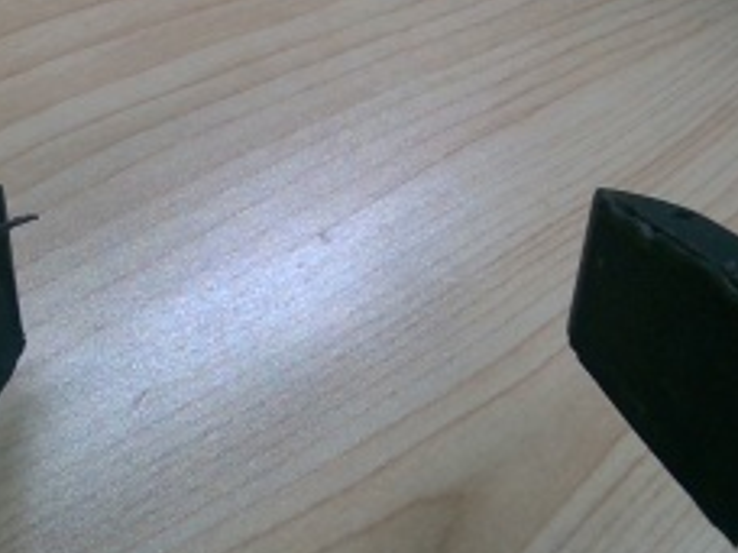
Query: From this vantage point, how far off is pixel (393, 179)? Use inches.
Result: 6.2
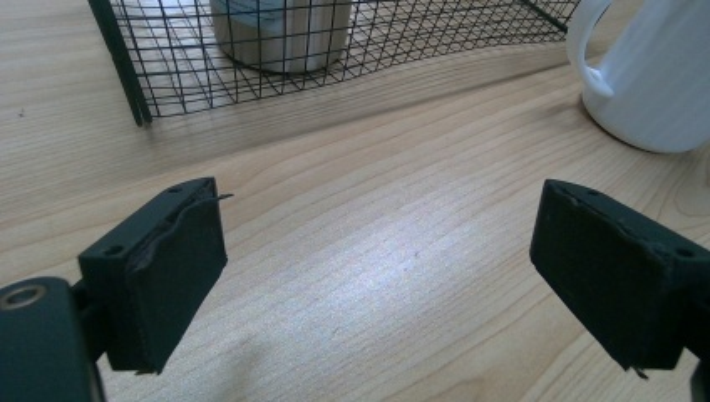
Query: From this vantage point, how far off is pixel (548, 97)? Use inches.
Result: 10.3
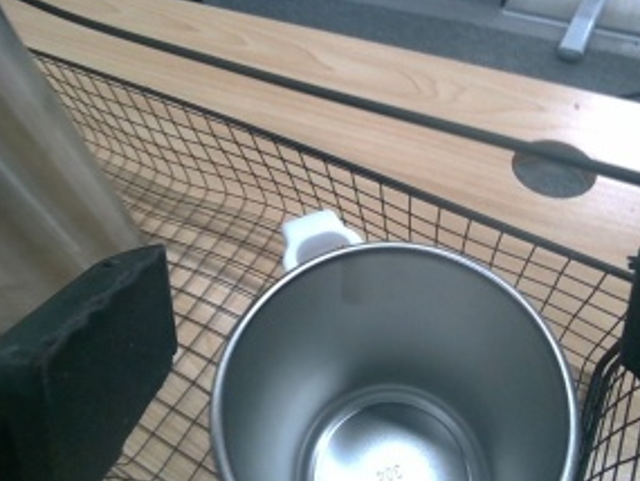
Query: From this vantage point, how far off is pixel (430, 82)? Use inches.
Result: 14.0
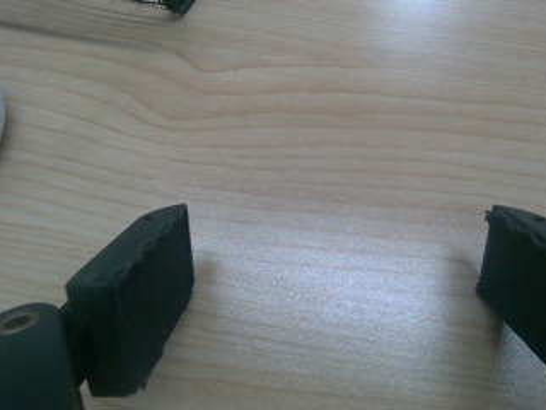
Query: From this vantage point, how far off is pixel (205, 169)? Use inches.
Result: 4.9
